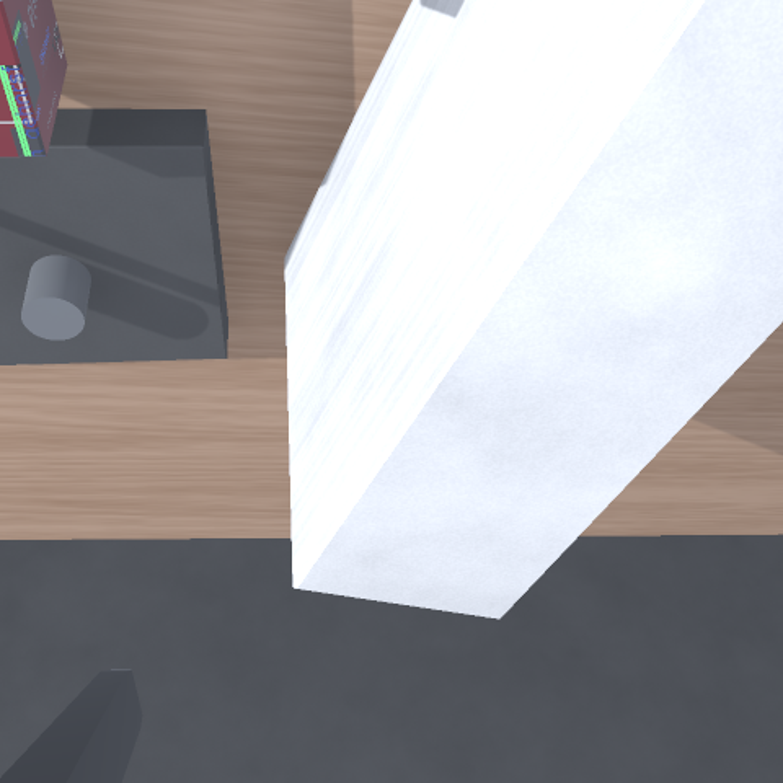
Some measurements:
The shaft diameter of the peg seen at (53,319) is 17 millimeters.
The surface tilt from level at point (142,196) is 0 degrees.
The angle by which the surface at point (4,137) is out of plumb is 90 degrees.
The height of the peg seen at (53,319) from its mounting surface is 18 millimeters.
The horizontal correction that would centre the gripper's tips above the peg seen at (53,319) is 134 millimeters.
